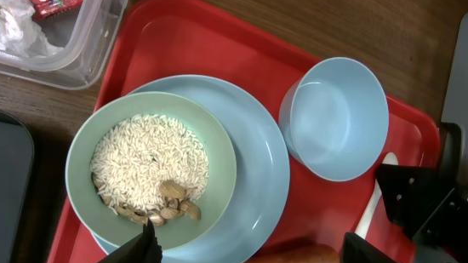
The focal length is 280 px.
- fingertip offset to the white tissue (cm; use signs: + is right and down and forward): (-16.0, -6.1, 12.7)
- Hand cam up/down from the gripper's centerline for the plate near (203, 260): down
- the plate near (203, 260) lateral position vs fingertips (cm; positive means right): -4.4
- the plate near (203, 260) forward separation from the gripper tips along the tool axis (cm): 11.9
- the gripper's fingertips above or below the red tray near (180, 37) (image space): below
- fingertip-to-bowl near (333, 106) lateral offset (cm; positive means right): 9.5
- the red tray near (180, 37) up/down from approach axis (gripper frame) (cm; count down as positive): -5.3
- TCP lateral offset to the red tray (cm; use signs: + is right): -6.3
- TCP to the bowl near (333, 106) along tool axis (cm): 23.4
